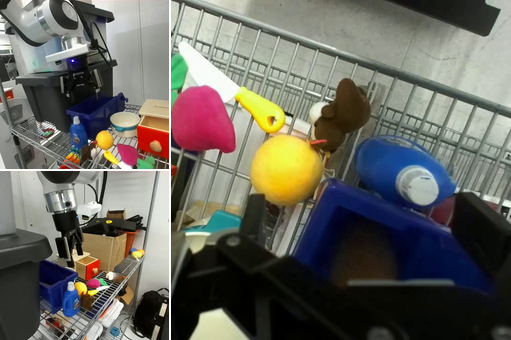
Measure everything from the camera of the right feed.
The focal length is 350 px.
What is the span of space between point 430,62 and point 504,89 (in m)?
0.23

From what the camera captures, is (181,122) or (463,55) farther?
(463,55)

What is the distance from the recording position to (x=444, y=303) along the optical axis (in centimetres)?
9.3

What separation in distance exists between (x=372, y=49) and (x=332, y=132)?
2.656 ft

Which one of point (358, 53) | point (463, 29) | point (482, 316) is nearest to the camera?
point (482, 316)

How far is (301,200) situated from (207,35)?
86.0 cm

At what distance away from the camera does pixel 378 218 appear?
8.79 inches

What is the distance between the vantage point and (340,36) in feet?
3.40

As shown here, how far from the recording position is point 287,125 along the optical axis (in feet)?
1.13

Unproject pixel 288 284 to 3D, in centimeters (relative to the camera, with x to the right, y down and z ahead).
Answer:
(-1.3, 2.9, 8.6)

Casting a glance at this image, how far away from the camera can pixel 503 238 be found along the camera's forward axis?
0.13 m

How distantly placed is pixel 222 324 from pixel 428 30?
96.3 cm

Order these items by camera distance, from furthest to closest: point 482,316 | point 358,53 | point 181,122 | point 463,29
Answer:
point 358,53
point 463,29
point 181,122
point 482,316

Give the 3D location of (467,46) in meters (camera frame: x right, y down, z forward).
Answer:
(0.360, -0.355, 1.052)

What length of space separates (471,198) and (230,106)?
0.854ft

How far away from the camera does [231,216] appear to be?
1.020 feet

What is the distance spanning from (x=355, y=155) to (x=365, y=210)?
0.12 m

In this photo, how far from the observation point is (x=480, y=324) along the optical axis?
0.253ft

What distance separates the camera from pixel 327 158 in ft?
1.06

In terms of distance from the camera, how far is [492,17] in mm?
946

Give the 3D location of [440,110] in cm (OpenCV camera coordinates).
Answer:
(28.1, -17.0, 103.8)

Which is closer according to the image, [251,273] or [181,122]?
[251,273]
